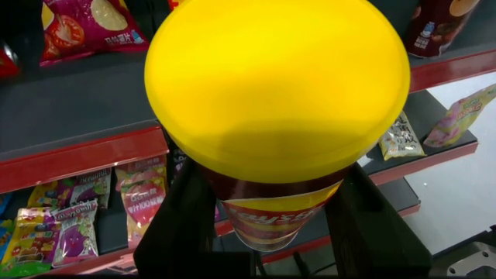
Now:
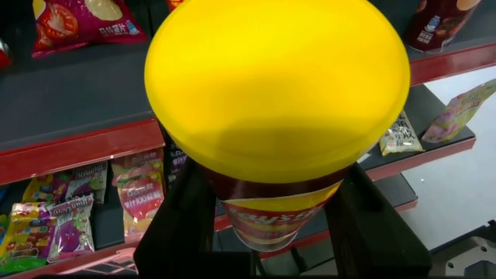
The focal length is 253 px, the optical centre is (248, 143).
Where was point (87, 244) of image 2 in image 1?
[91, 249]
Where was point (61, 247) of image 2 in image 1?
[66, 252]
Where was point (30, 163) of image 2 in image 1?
[36, 171]
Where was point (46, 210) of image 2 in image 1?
[51, 215]
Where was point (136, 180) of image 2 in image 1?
[139, 185]
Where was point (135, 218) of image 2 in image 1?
[138, 223]
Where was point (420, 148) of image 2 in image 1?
[422, 152]
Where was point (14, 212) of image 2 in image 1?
[19, 217]
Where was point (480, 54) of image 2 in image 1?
[478, 61]
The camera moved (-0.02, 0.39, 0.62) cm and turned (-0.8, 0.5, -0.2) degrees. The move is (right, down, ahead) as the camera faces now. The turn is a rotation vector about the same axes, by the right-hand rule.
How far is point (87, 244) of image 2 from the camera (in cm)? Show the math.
In image 1: (91, 249)
Lens distortion: small
Without the rotation = (91, 249) rotated by (0.8, -0.5, 0.2) degrees = (88, 245)
Shift in x = 88 − 87 = 1 px, too small to triangulate
Estimated depth ≈ 59.7 cm
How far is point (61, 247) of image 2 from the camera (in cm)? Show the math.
In image 1: (66, 252)
Lens distortion: small
Without the rotation = (66, 252) rotated by (0.8, -0.5, 0.2) degrees = (63, 248)
Shift in x = 63 − 61 = 2 px, too small to triangulate
Estimated depth ≈ 59.6 cm
